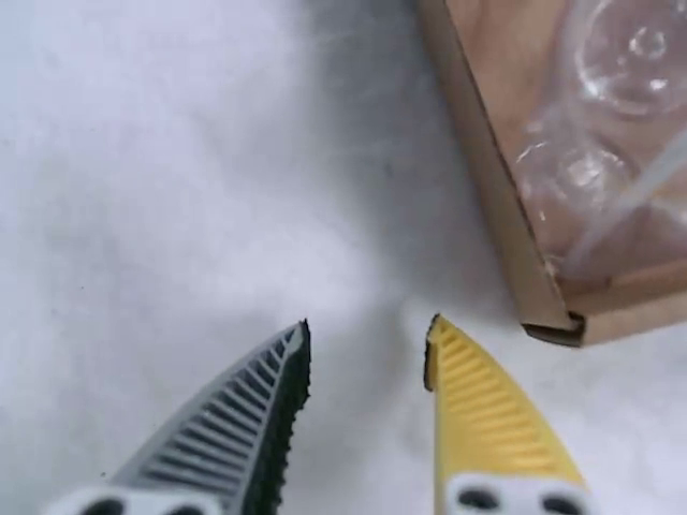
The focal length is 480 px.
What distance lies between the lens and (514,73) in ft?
0.52

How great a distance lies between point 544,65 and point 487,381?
0.361 feet

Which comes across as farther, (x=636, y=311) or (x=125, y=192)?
(x=125, y=192)

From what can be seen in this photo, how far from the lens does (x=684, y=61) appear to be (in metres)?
0.15

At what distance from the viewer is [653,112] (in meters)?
0.15

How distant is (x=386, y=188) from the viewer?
0.16m

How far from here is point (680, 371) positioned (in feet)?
0.47

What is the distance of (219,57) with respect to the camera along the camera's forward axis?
179 mm

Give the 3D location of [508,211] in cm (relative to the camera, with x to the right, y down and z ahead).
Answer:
(4.0, -1.2, 11.7)

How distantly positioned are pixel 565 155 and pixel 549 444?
101 mm

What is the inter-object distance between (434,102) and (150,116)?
0.336 ft

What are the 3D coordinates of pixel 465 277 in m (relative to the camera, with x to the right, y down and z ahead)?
(0.039, 0.006, 0.154)

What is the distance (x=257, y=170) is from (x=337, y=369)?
7.4 centimetres

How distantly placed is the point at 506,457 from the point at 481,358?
0.03 meters

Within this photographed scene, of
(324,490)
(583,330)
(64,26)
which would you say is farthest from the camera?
(64,26)

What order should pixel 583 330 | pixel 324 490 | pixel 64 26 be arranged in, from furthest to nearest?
pixel 64 26
pixel 324 490
pixel 583 330

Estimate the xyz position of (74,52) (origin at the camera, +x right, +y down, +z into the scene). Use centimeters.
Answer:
(-10.5, -8.1, 18.9)

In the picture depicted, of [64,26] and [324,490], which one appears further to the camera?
[64,26]

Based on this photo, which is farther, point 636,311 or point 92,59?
point 92,59

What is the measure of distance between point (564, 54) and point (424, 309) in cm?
9.5

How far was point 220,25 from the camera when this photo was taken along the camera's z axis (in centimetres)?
18.1

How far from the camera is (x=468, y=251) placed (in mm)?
154

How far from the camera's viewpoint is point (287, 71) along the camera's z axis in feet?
0.57
